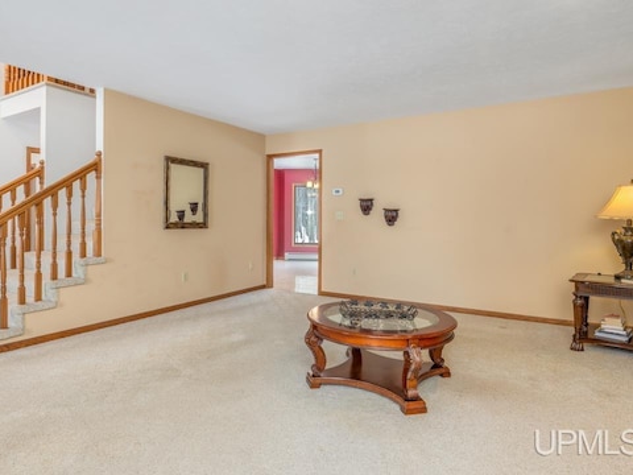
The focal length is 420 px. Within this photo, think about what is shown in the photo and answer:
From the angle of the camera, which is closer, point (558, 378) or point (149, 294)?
point (558, 378)

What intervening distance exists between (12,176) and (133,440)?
16.1ft

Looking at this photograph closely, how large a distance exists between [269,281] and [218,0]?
180 inches

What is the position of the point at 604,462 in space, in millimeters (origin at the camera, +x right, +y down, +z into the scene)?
(1298, 1017, 1957)

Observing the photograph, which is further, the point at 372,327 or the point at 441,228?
the point at 441,228

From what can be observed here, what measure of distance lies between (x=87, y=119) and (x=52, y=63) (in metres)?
1.84

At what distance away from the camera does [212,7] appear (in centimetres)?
254

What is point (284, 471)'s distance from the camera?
180 cm

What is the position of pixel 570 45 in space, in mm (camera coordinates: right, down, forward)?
(1876, -1424, 3199)

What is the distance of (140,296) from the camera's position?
14.7ft

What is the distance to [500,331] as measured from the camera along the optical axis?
13.7 ft

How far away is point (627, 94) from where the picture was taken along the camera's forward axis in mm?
4182

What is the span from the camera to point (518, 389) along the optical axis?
8.96 ft

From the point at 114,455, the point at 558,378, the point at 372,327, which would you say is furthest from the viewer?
the point at 558,378

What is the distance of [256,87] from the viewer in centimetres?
409

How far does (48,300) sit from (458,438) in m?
3.50

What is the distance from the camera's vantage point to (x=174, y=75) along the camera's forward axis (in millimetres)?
3740

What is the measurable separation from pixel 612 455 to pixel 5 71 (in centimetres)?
708

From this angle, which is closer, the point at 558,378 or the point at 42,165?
the point at 558,378

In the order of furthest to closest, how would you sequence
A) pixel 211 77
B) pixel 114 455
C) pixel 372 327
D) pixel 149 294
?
pixel 149 294 > pixel 211 77 > pixel 372 327 > pixel 114 455

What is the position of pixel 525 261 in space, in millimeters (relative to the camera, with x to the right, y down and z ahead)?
(2271, 267, 4680)

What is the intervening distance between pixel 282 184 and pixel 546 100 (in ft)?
23.3

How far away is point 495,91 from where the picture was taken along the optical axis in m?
4.30
